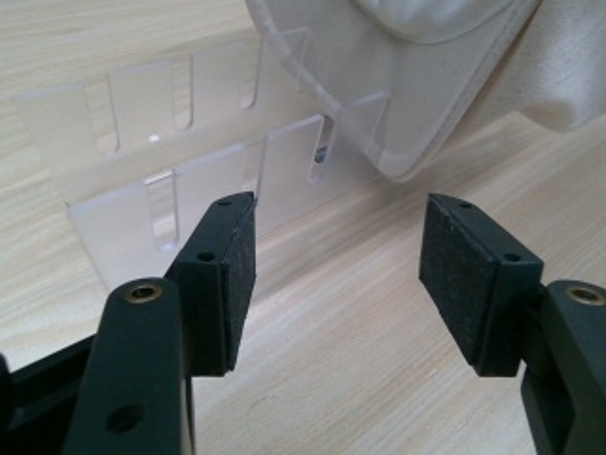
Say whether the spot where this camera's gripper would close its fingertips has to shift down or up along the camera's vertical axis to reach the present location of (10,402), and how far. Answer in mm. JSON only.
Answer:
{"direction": "down", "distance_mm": 24}

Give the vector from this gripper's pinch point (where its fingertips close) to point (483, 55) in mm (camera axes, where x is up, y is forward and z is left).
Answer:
(50, 2, -38)

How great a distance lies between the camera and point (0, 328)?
0.17 metres

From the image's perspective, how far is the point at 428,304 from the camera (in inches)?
7.94

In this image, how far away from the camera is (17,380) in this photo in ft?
0.21

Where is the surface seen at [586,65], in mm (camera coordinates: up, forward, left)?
(46, 114, -81)

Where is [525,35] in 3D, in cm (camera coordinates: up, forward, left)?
(5.0, 10.5, -5.8)

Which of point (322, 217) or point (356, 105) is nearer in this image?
point (356, 105)

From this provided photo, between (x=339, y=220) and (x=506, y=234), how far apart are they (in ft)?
0.47

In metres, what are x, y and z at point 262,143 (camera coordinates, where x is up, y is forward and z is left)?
(0.033, 0.162, 0.016)

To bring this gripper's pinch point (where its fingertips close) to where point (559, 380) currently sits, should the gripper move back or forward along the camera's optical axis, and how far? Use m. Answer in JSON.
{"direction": "back", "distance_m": 0.042}

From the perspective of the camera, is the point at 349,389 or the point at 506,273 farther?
the point at 349,389

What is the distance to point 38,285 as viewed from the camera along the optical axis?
18.6cm

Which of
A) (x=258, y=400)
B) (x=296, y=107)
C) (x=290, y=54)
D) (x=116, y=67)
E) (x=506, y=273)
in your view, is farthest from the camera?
(x=116, y=67)

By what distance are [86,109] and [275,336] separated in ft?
0.42

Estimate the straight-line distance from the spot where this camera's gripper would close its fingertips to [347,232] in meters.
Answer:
0.11

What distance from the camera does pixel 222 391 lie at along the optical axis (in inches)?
6.59

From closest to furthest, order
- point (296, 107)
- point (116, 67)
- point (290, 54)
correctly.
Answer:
point (290, 54) → point (296, 107) → point (116, 67)

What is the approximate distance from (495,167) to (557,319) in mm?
228

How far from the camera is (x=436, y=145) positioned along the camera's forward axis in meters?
0.14

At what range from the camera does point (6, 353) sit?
167 millimetres

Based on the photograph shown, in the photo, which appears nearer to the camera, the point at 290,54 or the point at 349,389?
the point at 349,389

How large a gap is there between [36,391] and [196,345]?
28 millimetres

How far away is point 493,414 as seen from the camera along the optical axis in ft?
0.57

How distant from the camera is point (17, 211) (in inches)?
8.19

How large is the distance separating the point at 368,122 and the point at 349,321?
95 millimetres

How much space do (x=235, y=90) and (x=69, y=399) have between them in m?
0.18
